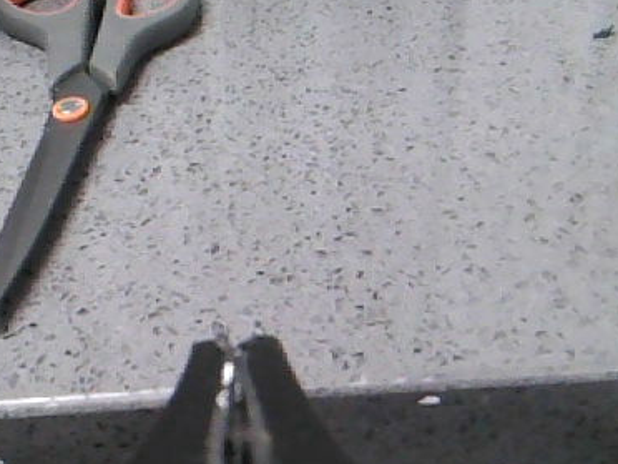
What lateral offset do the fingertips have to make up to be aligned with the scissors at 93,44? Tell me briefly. For the scissors at 93,44: 4.8 centimeters to the left.
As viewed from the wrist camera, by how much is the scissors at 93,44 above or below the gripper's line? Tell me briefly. Just 1.4 centimeters up.
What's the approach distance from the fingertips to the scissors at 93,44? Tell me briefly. 18.4 centimeters or so.
